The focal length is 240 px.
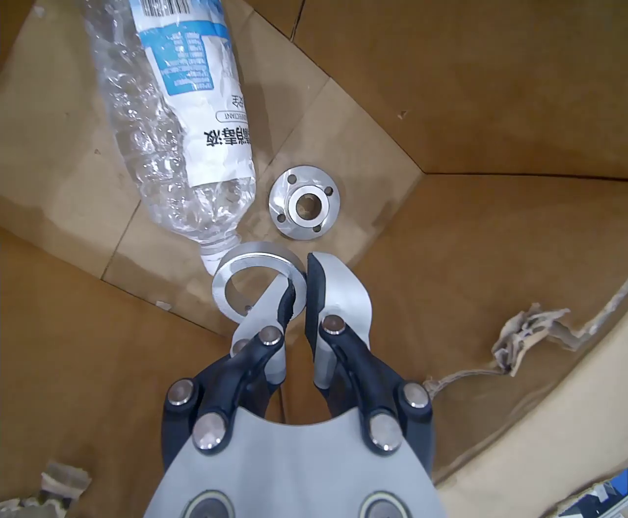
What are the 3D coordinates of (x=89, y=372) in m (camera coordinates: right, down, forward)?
(-0.132, 0.067, 0.138)

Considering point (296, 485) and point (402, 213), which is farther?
point (402, 213)

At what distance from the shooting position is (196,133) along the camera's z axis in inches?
4.90

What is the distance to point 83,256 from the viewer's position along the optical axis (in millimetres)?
179

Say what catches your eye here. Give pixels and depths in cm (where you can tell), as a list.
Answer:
- flange (304,201): 19.7 cm
- crushed bottle (167,122): 12.2 cm
- metal ring (255,251)

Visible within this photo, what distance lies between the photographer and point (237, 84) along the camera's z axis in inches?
5.13

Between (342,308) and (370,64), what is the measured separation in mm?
132

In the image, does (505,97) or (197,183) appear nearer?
(505,97)

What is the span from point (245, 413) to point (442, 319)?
0.110m

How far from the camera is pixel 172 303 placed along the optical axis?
208 mm

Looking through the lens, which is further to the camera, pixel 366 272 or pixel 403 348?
pixel 366 272

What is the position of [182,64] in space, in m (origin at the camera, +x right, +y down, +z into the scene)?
(-0.062, -0.097, 0.110)

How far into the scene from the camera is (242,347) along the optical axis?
83 millimetres

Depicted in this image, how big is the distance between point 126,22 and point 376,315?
8.56 inches

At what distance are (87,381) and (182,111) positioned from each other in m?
0.161

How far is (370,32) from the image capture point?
0.103 metres

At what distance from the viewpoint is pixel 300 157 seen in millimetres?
185

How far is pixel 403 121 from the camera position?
15.4cm
